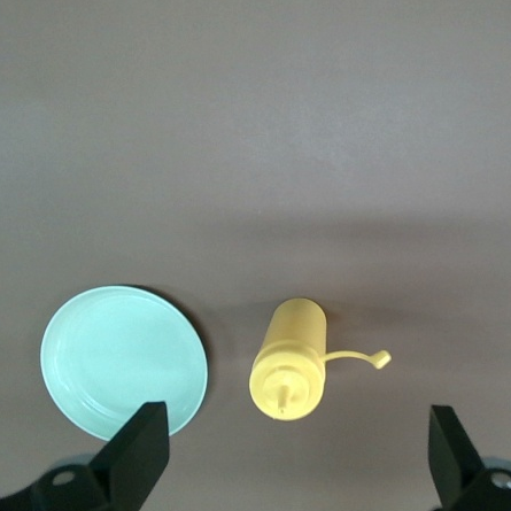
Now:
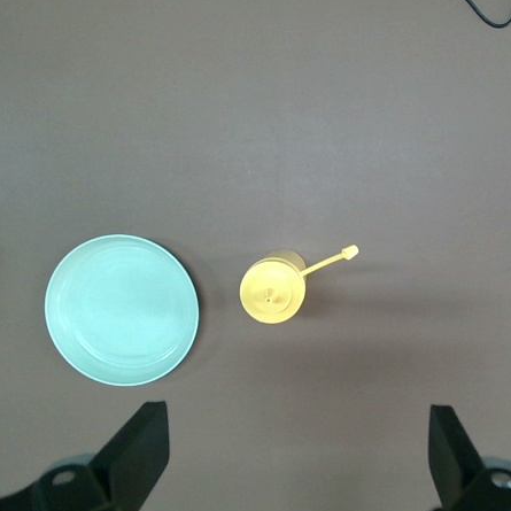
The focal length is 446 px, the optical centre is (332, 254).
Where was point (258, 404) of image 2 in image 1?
[275, 460]
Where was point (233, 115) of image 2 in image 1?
[240, 146]
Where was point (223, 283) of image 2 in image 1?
[233, 333]
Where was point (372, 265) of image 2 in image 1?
[400, 317]
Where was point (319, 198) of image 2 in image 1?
[341, 241]
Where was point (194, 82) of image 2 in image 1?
[194, 107]
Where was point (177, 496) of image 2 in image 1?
out of view
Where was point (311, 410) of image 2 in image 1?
[332, 467]
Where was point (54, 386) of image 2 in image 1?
[58, 438]
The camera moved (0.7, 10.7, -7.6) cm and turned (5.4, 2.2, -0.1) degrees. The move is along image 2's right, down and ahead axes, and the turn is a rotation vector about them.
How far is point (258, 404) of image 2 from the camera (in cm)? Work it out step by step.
In image 1: (275, 460)
Lens distortion: small
Corrected for the turn = (275, 460) rotated by (-5.4, -2.2, 0.1) degrees = (254, 515)
Shift in y = 515 − 404 = 111 px
Pixels from centre = 515 − 254 = 261 px
Depth = (focal length × move down − pixels from centre × move ahead) ÷ shift = (446 × 10.7 − 261 × (-7.6)) ÷ 111 = (4772.2 − (-1983.6)) ÷ 111 = 6755.8 ÷ 111 = 60.9 cm
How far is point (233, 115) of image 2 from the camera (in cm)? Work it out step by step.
In image 1: (240, 146)
Lens distortion: small
Corrected for the turn = (240, 146) rotated by (-5.4, -2.2, 0.1) degrees = (224, 189)
Shift in y = 189 − 115 = 74 px
Pixels from centre = 189 − 254 = -65 px
Depth = (focal length × move down − pixels from centre × move ahead) ÷ shift = (446 × 10.7 − (-65) × (-7.6)) ÷ 74 = (4772.2 − 494) ÷ 74 = 4278.2 ÷ 74 = 57.8 cm
